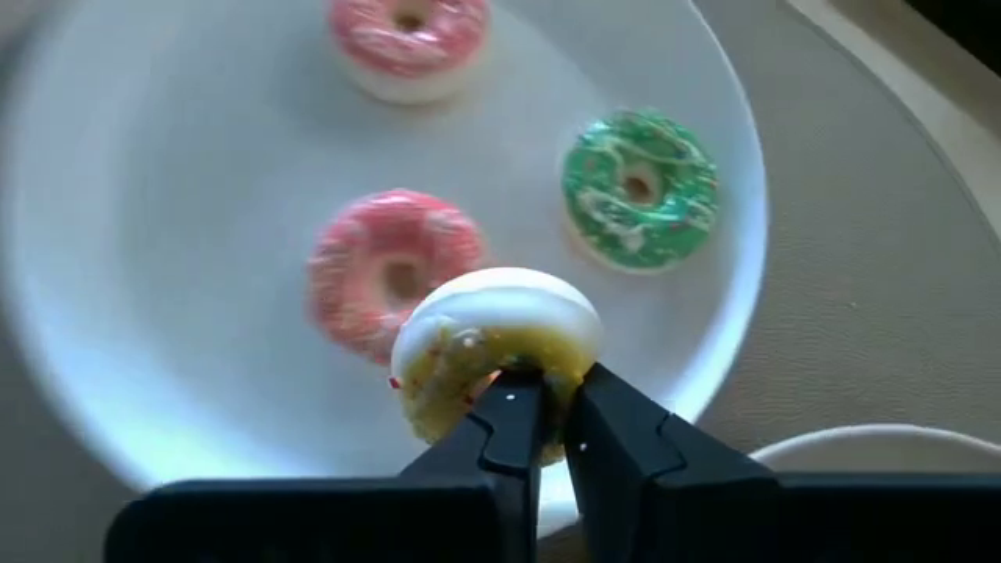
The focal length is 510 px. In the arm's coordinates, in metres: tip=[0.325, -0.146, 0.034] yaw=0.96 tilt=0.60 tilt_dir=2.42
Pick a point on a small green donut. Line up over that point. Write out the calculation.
Small green donut: pixel (637, 164)
Going straight down, the gripper lands at: (542, 374)
Gap right in the picture ≈ 0.024 m
Gap up in the picture ≈ 0.053 m
Picture right, in the arm's axes = (cos(yaw), sin(yaw)) = (cos(0.96), sin(0.96)) = (0.574, 0.819)
Picture up, in the arm's axes = (-sin(yaw), cos(yaw)) = (-0.819, 0.574)
Move = gap right · picture right + gap up · picture up = 0.024 · (0.574, 0.819) + 0.053 · (-0.819, 0.574) = (-0.030, 0.050) m
New position = tip + move = (0.325, -0.146) + (-0.030, 0.050) = (0.295, -0.096) m
Distance to move = √((-0.030)² + 0.050²) = 0.058 m
Lined up already (within 0.02 m)? 0.058 ≥ 0.02, so no
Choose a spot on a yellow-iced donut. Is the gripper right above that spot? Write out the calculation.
Yellow-iced donut: pixel (505, 315)
Going straight down, the gripper lands at: (542, 374)
Gap right in the picture ≈ -0.013 m
Gap up in the picture ≈ 0.008 m
Picture right, in the arm's axes = (cos(yaw), sin(yaw)) = (cos(0.96), sin(0.96)) = (0.574, 0.819)
Picture up, in the arm's axes = (-sin(yaw), cos(yaw)) = (-0.819, 0.574)
Move = gap right · picture right + gap up · picture up = -0.013 · (0.574, 0.819) + 0.008 · (-0.819, 0.574) = (-0.014, -0.006) m
New position = tip + move = (0.325, -0.146) + (-0.014, -0.006) = (0.311, -0.152) m
Distance to move = √((-0.014)² + (-0.006)²) = 0.015 m
Lined up (within 0.02 m)? 0.015 < 0.02, so yes
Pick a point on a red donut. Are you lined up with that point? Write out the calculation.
Red donut: pixel (401, 243)
Going straight down, the gripper lands at: (542, 374)
Gap right in the picture ≈ -0.035 m
Gap up in the picture ≈ 0.029 m
Picture right, in the arm's axes = (cos(yaw), sin(yaw)) = (cos(0.96), sin(0.96)) = (0.574, 0.819)
Picture up, in the arm's axes = (-sin(yaw), cos(yaw)) = (-0.819, 0.574)
Move = gap right · picture right + gap up · picture up = -0.035 · (0.574, 0.819) + 0.029 · (-0.819, 0.574) = (-0.044, -0.012) m
New position = tip + move = (0.325, -0.146) + (-0.044, -0.012) = (0.281, -0.158) m
Distance to move = √((-0.044)² + (-0.012)²) = 0.046 m
Lined up (within 0.02 m)? 0.046 ≥ 0.02, so no
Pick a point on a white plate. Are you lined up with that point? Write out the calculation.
White plate: pixel (199, 138)
Going straight down, the gripper lands at: (542, 374)
Gap right in the picture ≈ -0.094 m
Gap up in the picture ≈ 0.063 m
Picture right, in the arm's axes = (cos(yaw), sin(yaw)) = (cos(0.96), sin(0.96)) = (0.574, 0.819)
Picture up, in the arm's axes = (-sin(yaw), cos(yaw)) = (-0.819, 0.574)
Move = gap right · picture right + gap up · picture up = -0.094 · (0.574, 0.819) + 0.063 · (-0.819, 0.574) = (-0.106, -0.041) m
New position = tip + move = (0.325, -0.146) + (-0.106, -0.041) = (0.219, -0.187) m
Distance to move = √((-0.106)² + (-0.041)²) = 0.114 m
Lined up (within 0.02 m)? 0.114 ≥ 0.02, so no
